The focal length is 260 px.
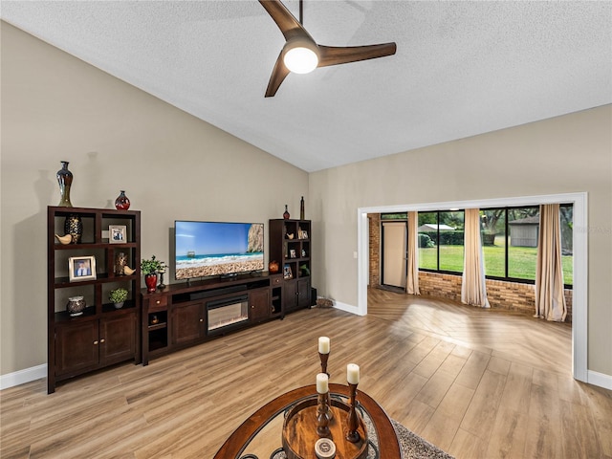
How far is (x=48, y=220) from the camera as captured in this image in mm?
2434

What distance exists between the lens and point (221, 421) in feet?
6.77

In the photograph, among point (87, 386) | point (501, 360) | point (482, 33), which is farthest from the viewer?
point (501, 360)

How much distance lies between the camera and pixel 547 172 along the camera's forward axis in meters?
2.86

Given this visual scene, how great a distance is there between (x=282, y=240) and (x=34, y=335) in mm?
3213

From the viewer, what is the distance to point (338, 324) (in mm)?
4133

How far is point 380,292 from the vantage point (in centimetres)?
636

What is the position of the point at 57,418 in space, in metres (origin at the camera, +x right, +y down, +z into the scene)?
(-2.04, 1.55, 2.11)

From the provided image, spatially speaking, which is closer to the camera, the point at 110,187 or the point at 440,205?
the point at 110,187

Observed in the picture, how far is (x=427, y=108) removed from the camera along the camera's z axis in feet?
9.55

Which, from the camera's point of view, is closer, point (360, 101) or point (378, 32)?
point (378, 32)

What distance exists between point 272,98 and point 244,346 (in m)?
3.17

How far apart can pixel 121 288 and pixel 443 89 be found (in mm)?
4251

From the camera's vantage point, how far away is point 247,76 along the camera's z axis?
282cm

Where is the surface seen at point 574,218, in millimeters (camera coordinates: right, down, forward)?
(2848, -117, 2721)

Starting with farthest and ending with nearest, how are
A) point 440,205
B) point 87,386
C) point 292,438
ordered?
point 440,205 > point 87,386 > point 292,438

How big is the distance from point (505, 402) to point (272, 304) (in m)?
3.07

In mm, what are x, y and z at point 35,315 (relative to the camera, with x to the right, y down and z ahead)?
(-2838, 899, 2691)

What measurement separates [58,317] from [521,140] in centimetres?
538

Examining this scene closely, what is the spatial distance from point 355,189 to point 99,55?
3.89 metres

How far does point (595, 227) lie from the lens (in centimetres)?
259

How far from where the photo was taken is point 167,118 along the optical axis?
11.8ft

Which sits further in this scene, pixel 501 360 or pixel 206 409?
pixel 501 360
